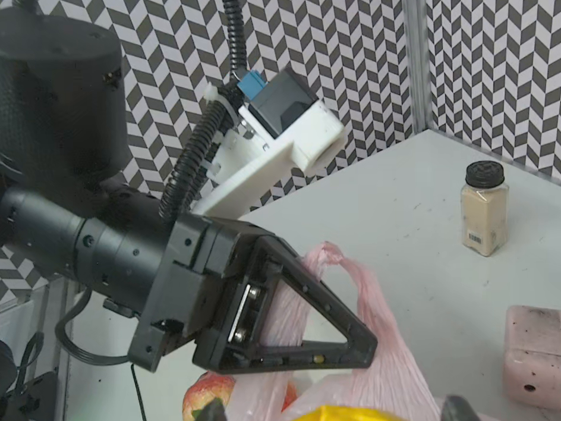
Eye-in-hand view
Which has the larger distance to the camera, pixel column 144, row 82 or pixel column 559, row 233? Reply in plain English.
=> Of pixel column 144, row 82 and pixel column 559, row 233, the one farther from the camera is pixel column 144, row 82.
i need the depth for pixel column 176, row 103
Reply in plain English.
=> Measured from the camera, pixel column 176, row 103 is 66.5cm away.
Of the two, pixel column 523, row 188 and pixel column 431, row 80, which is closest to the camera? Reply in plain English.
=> In the depth comparison of pixel column 523, row 188 and pixel column 431, row 80, the closer one is pixel column 523, row 188.
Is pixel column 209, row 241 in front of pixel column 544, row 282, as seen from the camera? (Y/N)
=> Y
